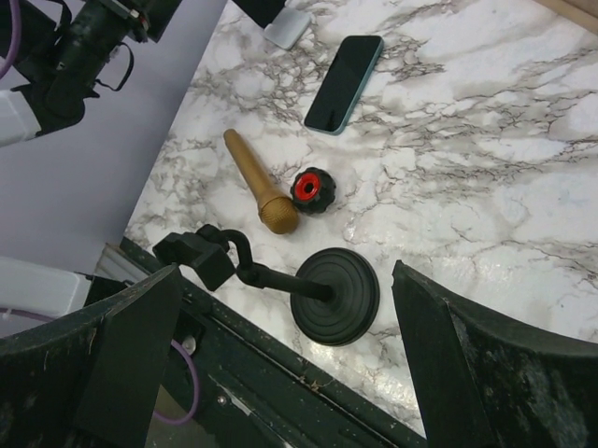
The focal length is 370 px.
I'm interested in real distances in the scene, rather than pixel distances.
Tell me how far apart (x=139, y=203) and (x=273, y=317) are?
445 mm

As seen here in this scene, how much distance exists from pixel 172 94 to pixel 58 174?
0.927 ft

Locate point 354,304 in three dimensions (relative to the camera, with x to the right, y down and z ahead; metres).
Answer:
(0.057, 0.085, 0.395)

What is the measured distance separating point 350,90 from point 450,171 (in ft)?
0.616

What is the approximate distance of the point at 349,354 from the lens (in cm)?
39.8

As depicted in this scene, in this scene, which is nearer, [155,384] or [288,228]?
[155,384]

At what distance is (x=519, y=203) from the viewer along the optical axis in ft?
1.124

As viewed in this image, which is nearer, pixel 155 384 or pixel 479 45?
pixel 155 384

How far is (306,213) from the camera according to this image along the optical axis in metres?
0.489

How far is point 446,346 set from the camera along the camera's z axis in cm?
9.4

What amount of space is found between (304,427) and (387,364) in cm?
12.3

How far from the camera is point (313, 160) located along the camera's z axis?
0.510 metres

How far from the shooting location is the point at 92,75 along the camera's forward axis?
458 millimetres

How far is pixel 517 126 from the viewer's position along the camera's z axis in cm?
36.4

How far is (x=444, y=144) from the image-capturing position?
0.404 m

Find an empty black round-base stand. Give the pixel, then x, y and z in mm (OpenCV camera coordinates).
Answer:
(336, 294), at (39, 76, 409)

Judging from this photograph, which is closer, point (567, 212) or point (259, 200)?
point (567, 212)

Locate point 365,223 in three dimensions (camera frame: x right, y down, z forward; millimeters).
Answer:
(76, -3, 434)
